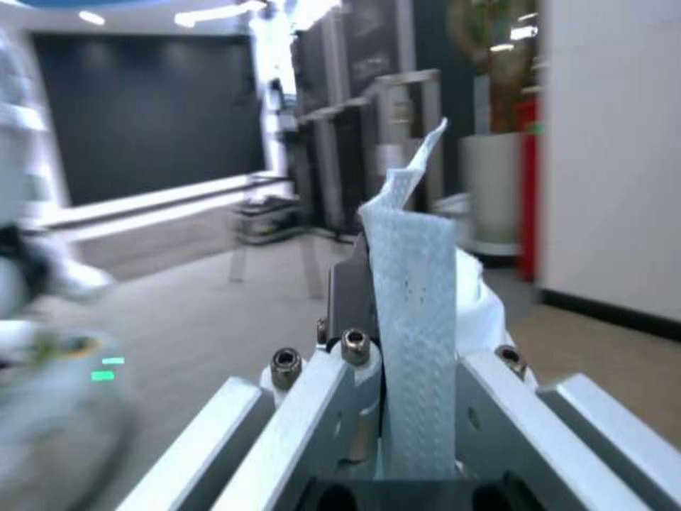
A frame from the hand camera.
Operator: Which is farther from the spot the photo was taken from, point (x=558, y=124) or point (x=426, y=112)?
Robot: point (x=426, y=112)
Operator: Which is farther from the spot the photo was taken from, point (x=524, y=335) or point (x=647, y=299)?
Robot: point (x=524, y=335)
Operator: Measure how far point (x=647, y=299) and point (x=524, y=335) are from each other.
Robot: 13.3 inches
